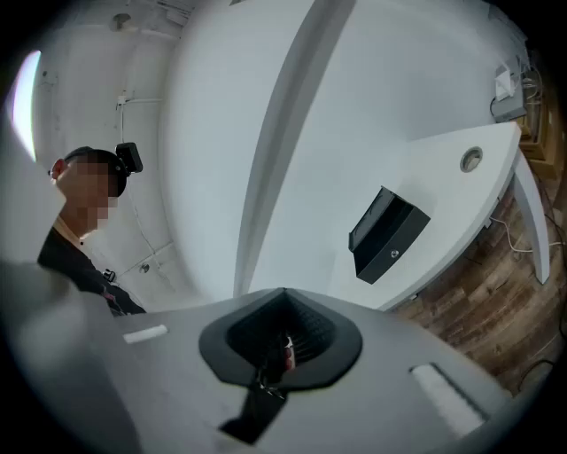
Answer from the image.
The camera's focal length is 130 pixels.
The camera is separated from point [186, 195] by 1.203 m.
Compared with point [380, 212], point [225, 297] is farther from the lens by 1.393 m.
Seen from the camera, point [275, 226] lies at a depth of 1.019 m.
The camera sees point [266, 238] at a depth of 1.110 m.
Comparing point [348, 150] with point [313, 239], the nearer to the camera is point [348, 150].
